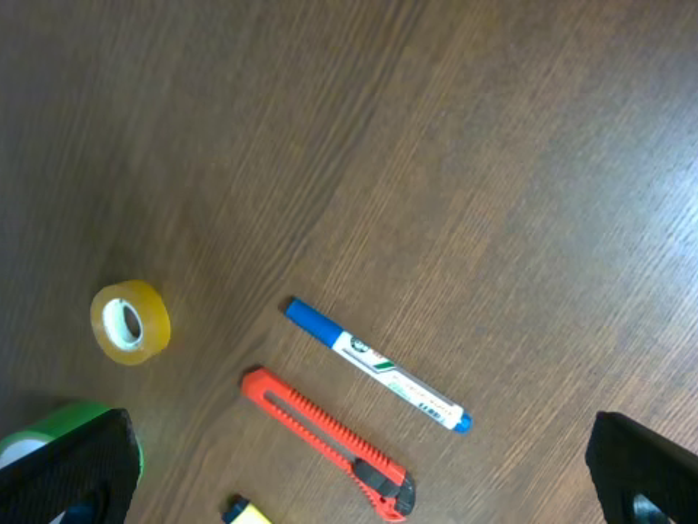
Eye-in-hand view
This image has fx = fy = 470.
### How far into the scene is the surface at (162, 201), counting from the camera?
33.2 centimeters.

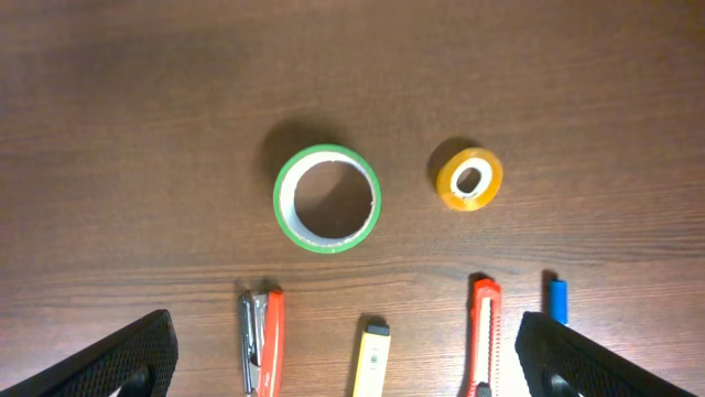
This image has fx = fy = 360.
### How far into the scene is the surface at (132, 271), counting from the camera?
35.8 centimeters.

